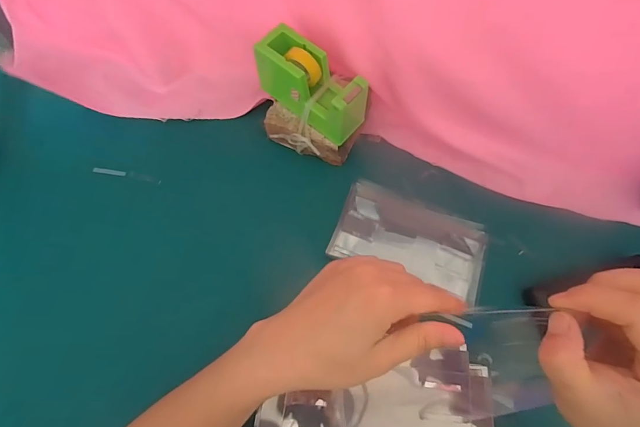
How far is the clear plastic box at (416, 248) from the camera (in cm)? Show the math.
Edge pixels: (339, 218), (482, 267)
True size ≈ 18.3 cm
Apparent size = sqrt((482 - 339)^2 + (267 - 218)^2) = 151 px
Focal length ≈ 370 px
Distance = focal length * true size / apparent size = 370 * 18.3 / 151 = 44.8 cm
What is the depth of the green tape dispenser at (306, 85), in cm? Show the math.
Edge pixels: (255, 44), (363, 123)
True size ≈ 15.3 cm
Apparent size = sqrt((363 - 255)^2 + (123 - 44)^2) = 134 px
Distance = focal length * true size / apparent size = 370 * 15.3 / 134 = 42.2 cm
